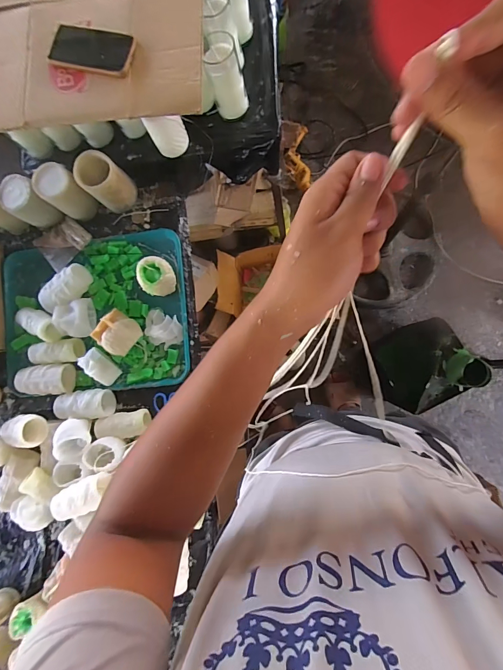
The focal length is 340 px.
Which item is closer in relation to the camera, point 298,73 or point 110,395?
point 110,395

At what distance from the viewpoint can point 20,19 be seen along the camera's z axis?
2.099 feet

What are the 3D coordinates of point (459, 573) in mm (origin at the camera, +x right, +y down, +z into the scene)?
(139, 160, 229)

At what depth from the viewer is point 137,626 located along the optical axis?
221 mm

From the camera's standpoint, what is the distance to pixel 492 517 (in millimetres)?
304

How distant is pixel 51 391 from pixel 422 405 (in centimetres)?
97.8

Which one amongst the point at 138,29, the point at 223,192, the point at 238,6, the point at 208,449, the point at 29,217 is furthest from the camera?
the point at 223,192

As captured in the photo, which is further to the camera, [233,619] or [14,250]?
[14,250]

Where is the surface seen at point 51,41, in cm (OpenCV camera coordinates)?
(-36.5, -53.6, 62.4)

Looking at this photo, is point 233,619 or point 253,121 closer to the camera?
point 233,619

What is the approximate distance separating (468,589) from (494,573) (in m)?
0.03

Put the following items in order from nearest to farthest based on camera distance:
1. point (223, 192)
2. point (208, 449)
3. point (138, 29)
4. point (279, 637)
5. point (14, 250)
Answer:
point (279, 637)
point (208, 449)
point (138, 29)
point (14, 250)
point (223, 192)

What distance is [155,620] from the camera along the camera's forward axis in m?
0.24

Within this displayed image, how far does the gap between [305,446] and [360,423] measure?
8.9 cm

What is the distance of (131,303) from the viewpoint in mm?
762

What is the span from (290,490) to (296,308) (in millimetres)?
233

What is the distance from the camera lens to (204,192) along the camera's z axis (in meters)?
1.11

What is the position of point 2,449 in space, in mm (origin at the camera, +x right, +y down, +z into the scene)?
(-526, 243, 723)

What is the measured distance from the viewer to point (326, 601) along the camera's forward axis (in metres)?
0.23

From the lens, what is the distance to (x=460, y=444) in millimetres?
1264

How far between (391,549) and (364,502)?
0.05 m

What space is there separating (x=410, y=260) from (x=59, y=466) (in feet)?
4.28

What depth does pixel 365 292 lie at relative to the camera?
51.79 inches
